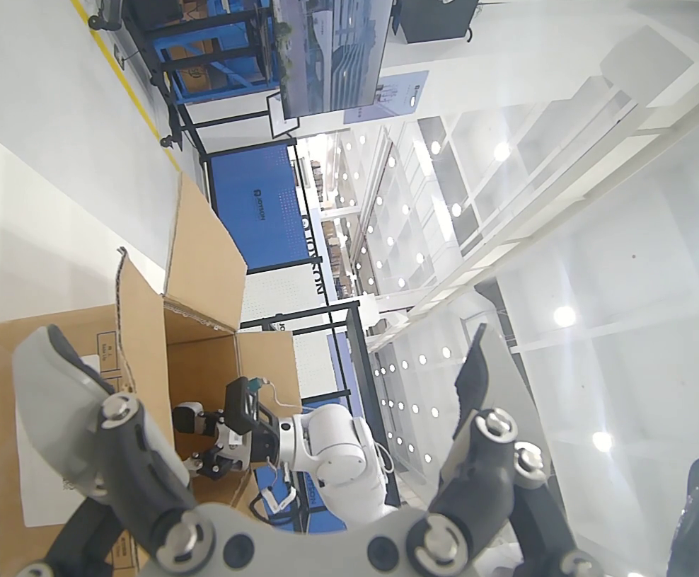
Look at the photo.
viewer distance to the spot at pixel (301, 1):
2.1 meters.
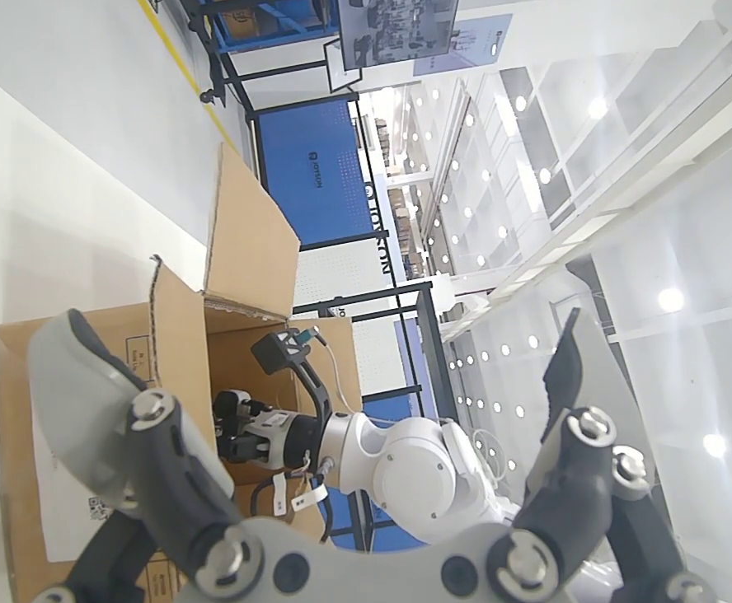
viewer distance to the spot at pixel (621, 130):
4.3 meters.
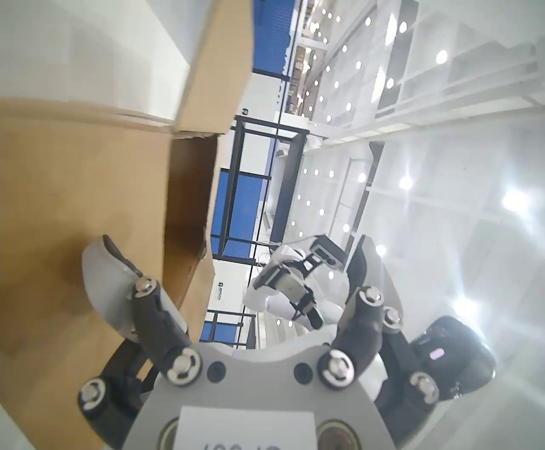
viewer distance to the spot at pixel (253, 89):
2.7 meters.
